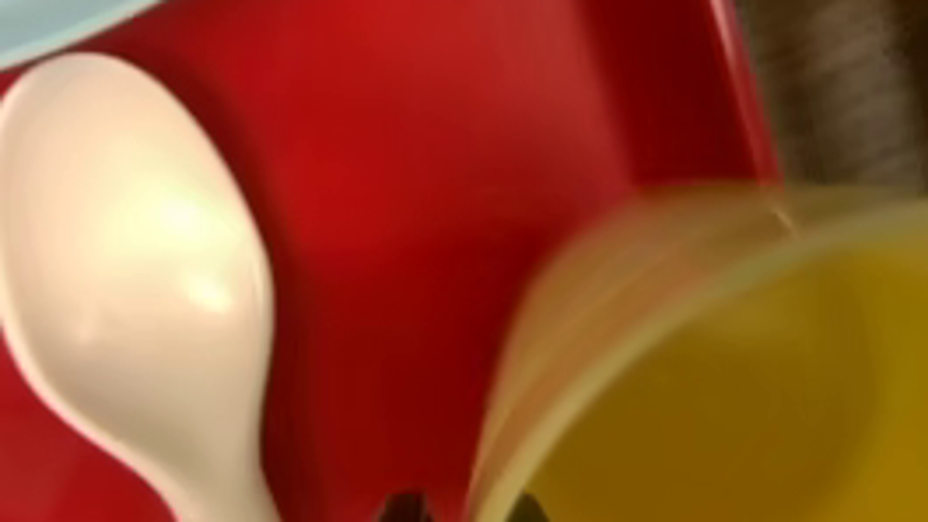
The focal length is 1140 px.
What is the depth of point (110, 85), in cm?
13.8
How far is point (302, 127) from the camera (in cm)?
16.0
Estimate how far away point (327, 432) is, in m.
0.16
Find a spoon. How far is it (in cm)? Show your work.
Position in the image: (124, 250)
Endpoints: (74, 425), (272, 327)
Apparent size = √((272 − 74)² + (425 − 327)²) = 221 px
Actual size ≈ 2.7 cm
Depth = focal length × actual size ÷ apparent size = 1140 × 2.7 ÷ 221 = 13.9 cm
